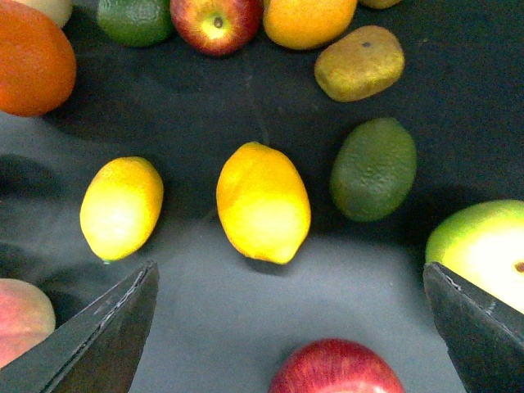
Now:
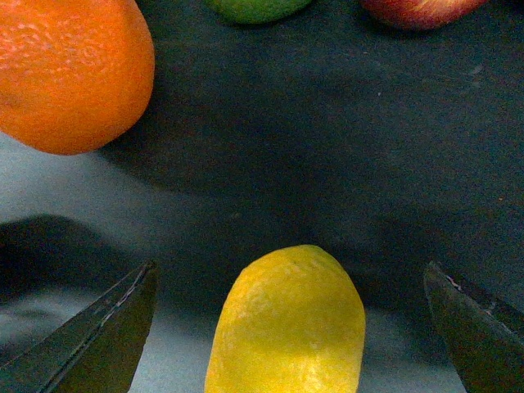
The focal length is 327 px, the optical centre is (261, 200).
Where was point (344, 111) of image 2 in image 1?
[180, 97]
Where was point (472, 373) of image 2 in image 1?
on the gripper
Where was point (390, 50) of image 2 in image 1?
[208, 65]
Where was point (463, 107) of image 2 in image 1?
[238, 96]
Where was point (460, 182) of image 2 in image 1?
[230, 133]
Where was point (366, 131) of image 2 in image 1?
[189, 107]
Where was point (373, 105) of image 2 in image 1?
[195, 94]
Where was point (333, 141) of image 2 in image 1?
[172, 112]
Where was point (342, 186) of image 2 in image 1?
[172, 135]
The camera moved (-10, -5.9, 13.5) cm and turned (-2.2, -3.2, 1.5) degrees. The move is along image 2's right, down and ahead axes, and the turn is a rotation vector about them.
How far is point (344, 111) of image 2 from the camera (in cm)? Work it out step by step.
In image 1: (180, 97)
Lens distortion: small
With the camera's turn undone = (180, 97) rotated by (2.2, 3.2, -1.5) degrees = (195, 86)
Parallax in x = 195 - 344 = -149 px
Pixels from centre = 195 - 261 = -66 px
Depth = (focal length × move right - pixels from centre × move ahead) / parallax = (327 × (-10) - (-66) × 13.5) / (-149) = (-3270 - (-891)) / (-149) = -2379 / (-149) = 16.0 cm
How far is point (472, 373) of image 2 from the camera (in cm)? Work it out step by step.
In image 1: it moves with the camera, so can't triangulate
Estimated depth ≈ 8.2 cm
